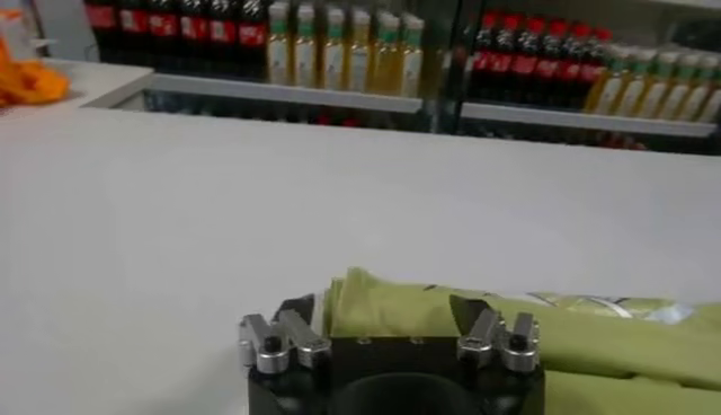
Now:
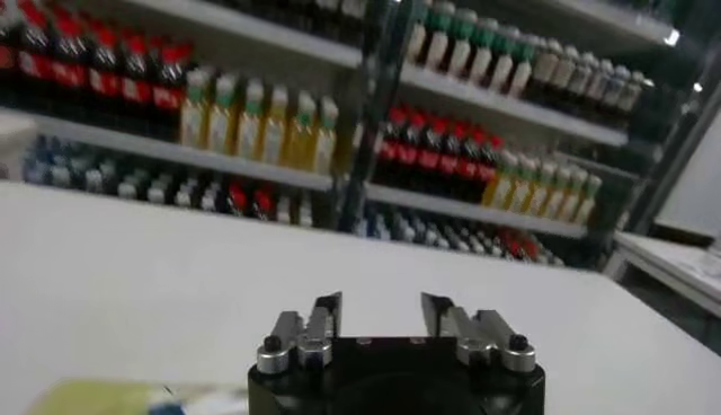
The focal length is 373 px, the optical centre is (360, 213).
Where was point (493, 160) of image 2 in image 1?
[600, 57]
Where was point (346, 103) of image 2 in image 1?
[428, 16]
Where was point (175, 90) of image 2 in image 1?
[258, 25]
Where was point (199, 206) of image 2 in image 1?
hidden
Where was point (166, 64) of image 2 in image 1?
[247, 0]
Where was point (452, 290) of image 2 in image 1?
[597, 180]
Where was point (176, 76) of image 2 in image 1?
[257, 9]
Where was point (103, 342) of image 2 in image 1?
[293, 228]
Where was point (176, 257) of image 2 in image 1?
[321, 162]
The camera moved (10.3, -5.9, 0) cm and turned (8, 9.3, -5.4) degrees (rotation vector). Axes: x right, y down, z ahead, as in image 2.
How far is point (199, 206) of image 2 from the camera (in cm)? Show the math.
Match in image 1: hidden, so can't triangulate
Estimated depth ~ 108.3 cm
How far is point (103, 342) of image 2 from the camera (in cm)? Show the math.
Match in image 1: (293, 228)
Lens distortion: small
Corrected for the turn = (293, 228) rotated by (-8, -9.3, 5.4) degrees = (223, 273)
Parallax in x = 223 - 103 = 120 px
Pixels from centre = 223 - 360 = -137 px
Depth = (focal length * move right - pixels from centre * move ahead) / parallax = (373 * 10.3 - (-137) * 0) / 120 = (3841.9 - 0) / 120 = 3841.9 / 120 = 32.0 cm
